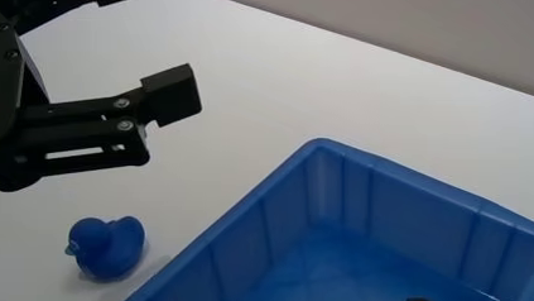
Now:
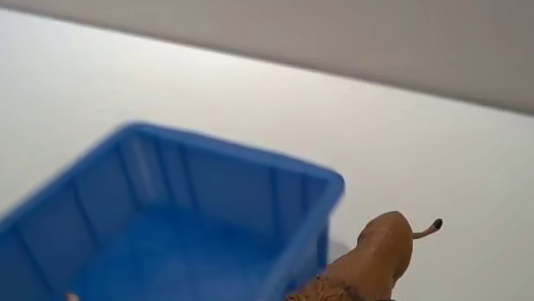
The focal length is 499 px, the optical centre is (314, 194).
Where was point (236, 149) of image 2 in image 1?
[435, 186]
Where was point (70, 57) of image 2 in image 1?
[233, 42]
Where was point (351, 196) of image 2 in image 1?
out of view
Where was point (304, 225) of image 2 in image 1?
[523, 297]
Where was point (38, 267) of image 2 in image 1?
[221, 284]
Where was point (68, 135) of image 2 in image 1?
[234, 129]
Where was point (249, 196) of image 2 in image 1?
[437, 236]
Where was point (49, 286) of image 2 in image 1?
out of view
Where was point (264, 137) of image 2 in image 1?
[436, 156]
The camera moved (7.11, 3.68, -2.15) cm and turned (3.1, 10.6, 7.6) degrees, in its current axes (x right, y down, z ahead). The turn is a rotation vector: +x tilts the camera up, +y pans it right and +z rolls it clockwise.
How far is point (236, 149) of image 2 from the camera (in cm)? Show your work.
In image 1: (435, 186)
Lens distortion: small
Without the rotation = (435, 186) rotated by (-3.1, -10.6, -7.6) degrees = (340, 203)
Disparity in x = 340 - 236 = 104 px
Pixels from centre = 340 - 314 = 26 px
Depth = (focal length · move right - pixels from centre · move ahead) / disparity = (499 · 7.11 - 26 · (-2.15)) / 104 = (3547.89 - (-55.9)) / 104 = 3603.79 / 104 = 34.7 cm
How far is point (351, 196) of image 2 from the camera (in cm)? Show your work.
In image 1: out of view, so can't triangulate
Estimated depth ≈ 41.5 cm
